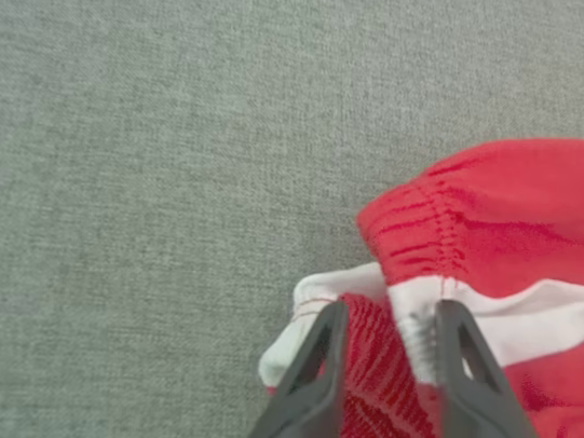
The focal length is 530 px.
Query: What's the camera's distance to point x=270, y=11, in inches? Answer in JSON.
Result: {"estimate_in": 7.3}
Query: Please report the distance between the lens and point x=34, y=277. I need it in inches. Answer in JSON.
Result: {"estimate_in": 5.3}
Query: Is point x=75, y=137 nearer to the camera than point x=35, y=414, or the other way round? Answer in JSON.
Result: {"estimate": "point x=35, y=414"}
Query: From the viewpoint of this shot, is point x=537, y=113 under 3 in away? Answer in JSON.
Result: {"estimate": false}
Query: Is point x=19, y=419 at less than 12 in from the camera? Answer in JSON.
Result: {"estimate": true}
